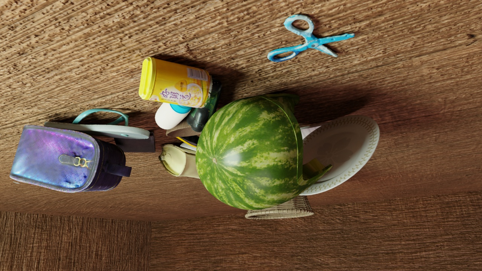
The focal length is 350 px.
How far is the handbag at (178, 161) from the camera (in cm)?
99.7
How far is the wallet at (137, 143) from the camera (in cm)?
91.3
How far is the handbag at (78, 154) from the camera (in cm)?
78.1
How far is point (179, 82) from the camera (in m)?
0.529
